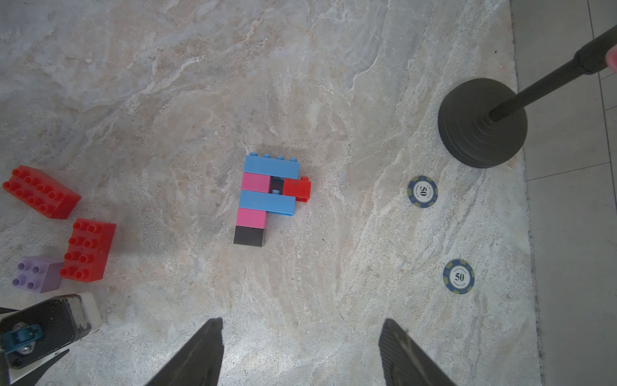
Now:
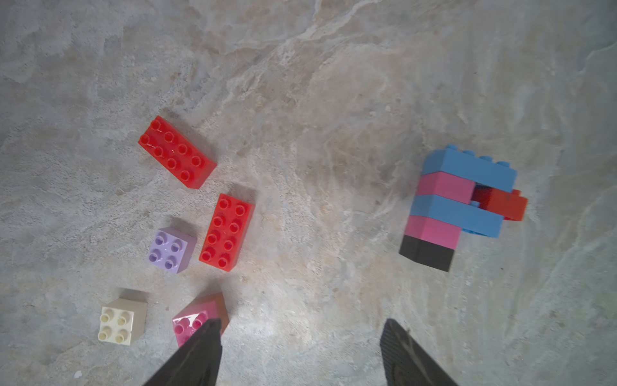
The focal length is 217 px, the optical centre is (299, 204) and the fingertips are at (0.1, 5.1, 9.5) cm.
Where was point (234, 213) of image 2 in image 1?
[87, 232]
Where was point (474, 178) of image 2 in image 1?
[269, 173]
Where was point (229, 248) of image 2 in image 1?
[84, 261]
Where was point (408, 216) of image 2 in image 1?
[237, 211]
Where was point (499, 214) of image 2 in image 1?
[292, 196]
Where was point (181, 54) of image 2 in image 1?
[47, 116]
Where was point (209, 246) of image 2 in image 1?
[66, 263]
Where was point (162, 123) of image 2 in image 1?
[25, 170]
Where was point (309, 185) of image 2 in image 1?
[160, 200]
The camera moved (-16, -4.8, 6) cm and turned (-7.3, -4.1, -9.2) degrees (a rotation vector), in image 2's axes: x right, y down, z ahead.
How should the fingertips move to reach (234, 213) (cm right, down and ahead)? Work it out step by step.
Match in image 1: (87, 232)
Lens distortion: small
Without the rotation = (87, 232) rotated by (7.3, 4.1, 9.2) degrees = (116, 173)
Shift in x = 116 − 234 = -118 px
Pixels from centre = 116 − 299 = -183 px
Depth = (focal length × move right − pixels from centre × move ahead) / shift = (217 × (-16) − (-183) × 6) / (-118) = (-3472 − (-1098)) / (-118) = -2374 / (-118) = 20.1 cm
Right of the camera = (x − centre x) × depth / focal length = (234 − 299) × 20.1 / 217 = -6.0 cm
Down from the camera = (y − centre y) × depth / focal length = (213 − 204) × 20.1 / 217 = 0.8 cm
From the fingertips = (right, down, depth) − fingertips = (-6.0, 0.8, 20.1) − (0.1, 5.1, 9.5) = (-6.1, -4.3, 10.6) cm
Would the fingertips close on that exact spot? no
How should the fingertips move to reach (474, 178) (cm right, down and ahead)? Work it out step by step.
Match in image 1: (269, 173)
Lens distortion: small
Without the rotation = (269, 173) rotated by (7.3, 4.1, 9.2) degrees = (292, 141)
Shift in x = 292 − 474 = -182 px
Pixels from centre = 292 − 299 = -7 px
Depth = (focal length × move right − pixels from centre × move ahead) / shift = (217 × (-16) − (-7) × 6) / (-182) = (-3472 − (-42)) / (-182) = -3430 / (-182) = 18.8 cm
Right of the camera ≈ 15.3 cm
Down from the camera ≈ -2.1 cm
From the fingertips = (right, down, depth) − fingertips = (15.3, -2.1, 18.8) − (0.1, 5.1, 9.5) = (15.2, -7.2, 9.3) cm
Would the fingertips close on that exact spot? no
